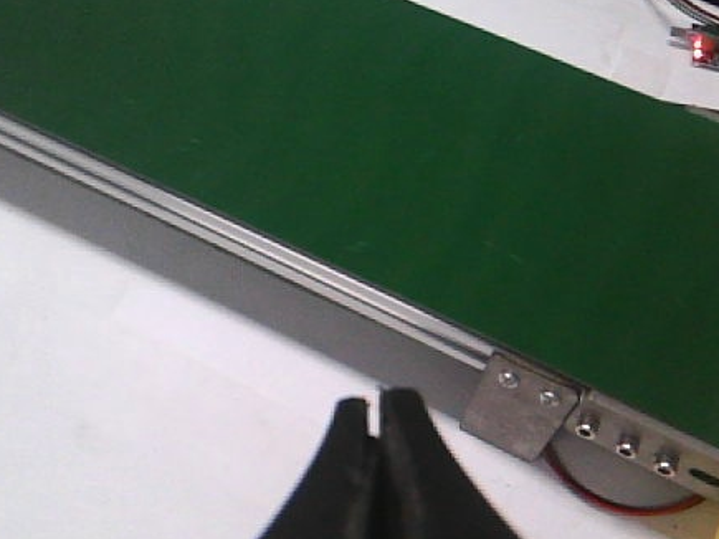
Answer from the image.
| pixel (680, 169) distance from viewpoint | 34 centimeters |
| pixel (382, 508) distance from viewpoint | 9 centimeters |
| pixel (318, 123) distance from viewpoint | 33 centimeters |
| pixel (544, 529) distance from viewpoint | 32 centimeters |
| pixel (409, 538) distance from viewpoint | 8 centimeters |
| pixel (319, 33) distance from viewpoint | 36 centimeters |
